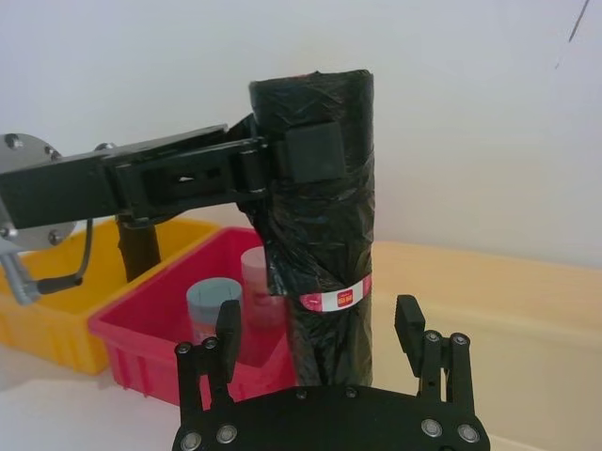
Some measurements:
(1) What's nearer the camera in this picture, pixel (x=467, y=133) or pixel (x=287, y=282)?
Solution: pixel (x=287, y=282)
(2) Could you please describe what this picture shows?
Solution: A robot arm is next to an upright column wrapped in shiny black plastic, with colourful plastic bins behind it and a black gripper in the foreground.
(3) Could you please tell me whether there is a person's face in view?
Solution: No, there isn't.
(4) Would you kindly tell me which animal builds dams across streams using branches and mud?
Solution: The beaver.
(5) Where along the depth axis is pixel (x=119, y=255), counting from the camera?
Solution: 51.8 centimetres
